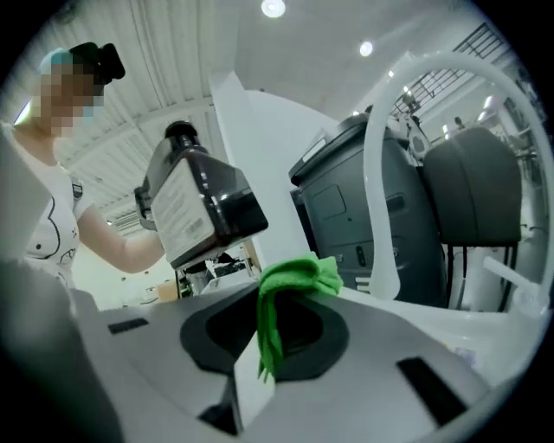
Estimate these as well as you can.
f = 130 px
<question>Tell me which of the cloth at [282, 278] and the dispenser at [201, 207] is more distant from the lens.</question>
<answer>Probably the cloth.</answer>
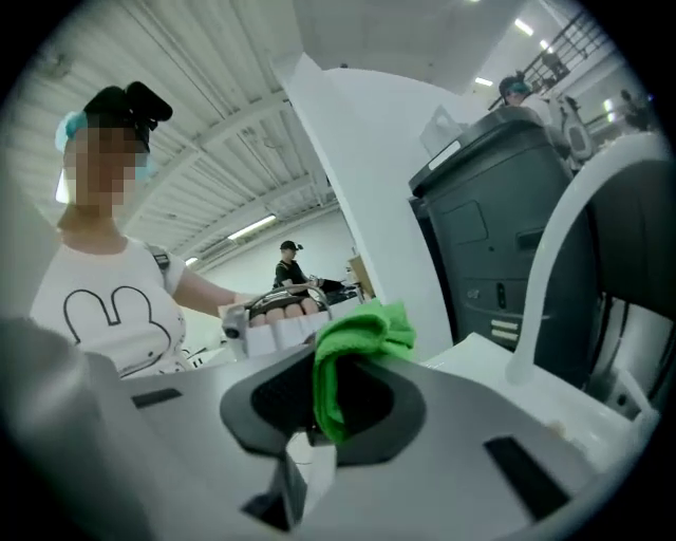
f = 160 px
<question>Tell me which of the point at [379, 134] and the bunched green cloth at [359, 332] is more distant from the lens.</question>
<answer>Probably the point at [379, 134].</answer>
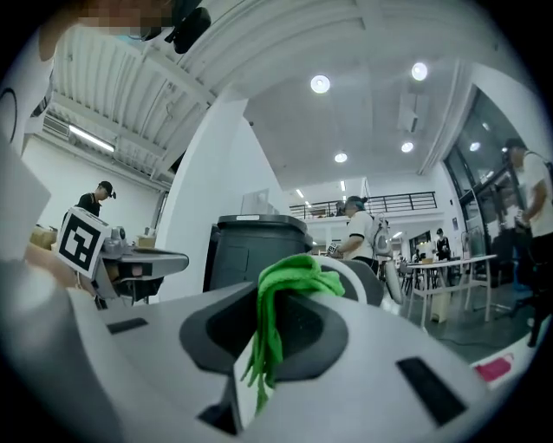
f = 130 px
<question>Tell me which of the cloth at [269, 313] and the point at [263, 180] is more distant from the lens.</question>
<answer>Probably the point at [263, 180].</answer>
